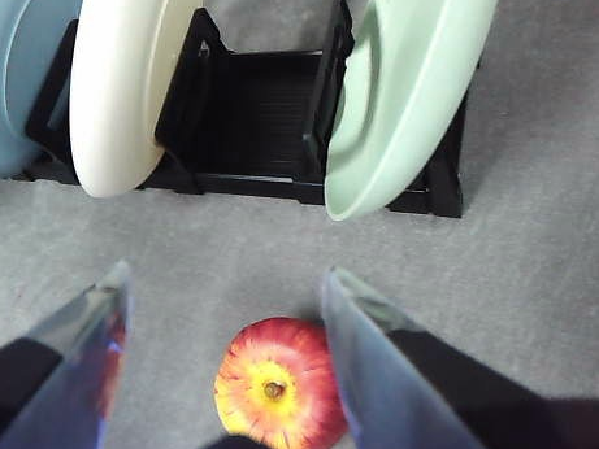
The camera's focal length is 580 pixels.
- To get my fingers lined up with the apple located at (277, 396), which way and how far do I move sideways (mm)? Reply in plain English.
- Compared with the fingertips, the apple located at (277, 396) sits off to the side by 24 mm right.
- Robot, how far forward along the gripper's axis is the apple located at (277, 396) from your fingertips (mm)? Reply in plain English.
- The forward distance from the fingertips along the tool axis to the apple located at (277, 396) is 113 mm.
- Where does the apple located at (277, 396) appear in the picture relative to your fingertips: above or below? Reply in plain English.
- In the picture, the apple located at (277, 396) is below the fingertips.
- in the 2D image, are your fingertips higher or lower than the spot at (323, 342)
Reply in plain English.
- The fingertips are higher in the 2D image.
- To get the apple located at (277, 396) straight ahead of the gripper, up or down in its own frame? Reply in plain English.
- In gripper coordinates, pointing straight at the apple located at (277, 396) requires the gripper to move down.
